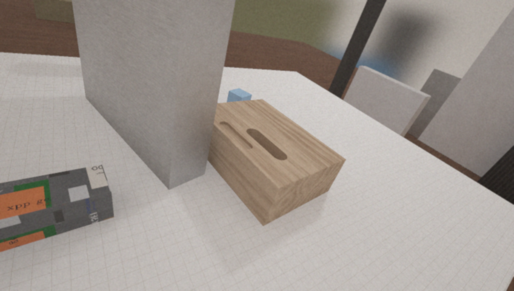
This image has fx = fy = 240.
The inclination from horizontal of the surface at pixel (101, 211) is 90°.
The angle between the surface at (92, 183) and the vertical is 90°.
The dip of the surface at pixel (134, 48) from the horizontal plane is 90°.
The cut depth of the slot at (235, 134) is 0.3 centimeters.
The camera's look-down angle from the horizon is 32°.
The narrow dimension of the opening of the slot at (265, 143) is 1.6 centimeters.
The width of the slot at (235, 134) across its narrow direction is 1.0 centimeters.
